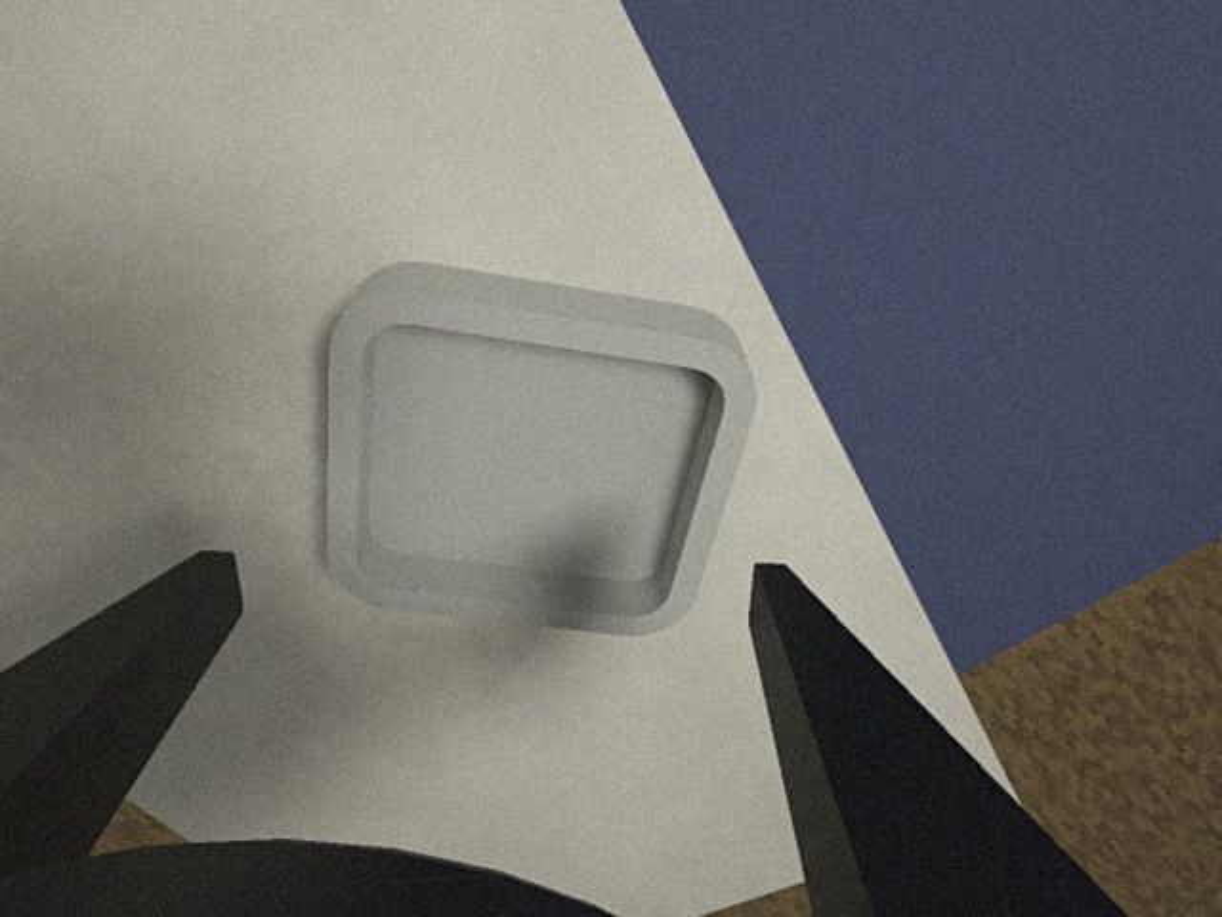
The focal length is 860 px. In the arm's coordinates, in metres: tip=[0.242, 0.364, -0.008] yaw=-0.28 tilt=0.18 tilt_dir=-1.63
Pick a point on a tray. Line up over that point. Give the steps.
Tray: pixel (529, 449)
Going straight down, the gripper lands at: (519, 392)
Error right in the image ≈ 0.002 m
Error up in the image ≈ -0.017 m
Image right, in the arm's axes = (cos(yaw), sin(yaw)) = (cos(-0.28), sin(-0.28)) = (0.961, -0.276)
Image up, in the arm's axes = (-sin(yaw), cos(yaw)) = (0.276, 0.961)
Move = error right × image right + error up × image up = 0.002 × (0.961, -0.276) + (-0.017) × (0.276, 0.961) = (-0.003, -0.017) m
Target = tip + move = (0.242, 0.364) + (-0.003, -0.017) = (0.239, 0.347) m
Distance to move = √((-0.003)² + (-0.017)²) = 0.017 m
Already lined up (within 0.02 m)? 0.017 < 0.02, so yes
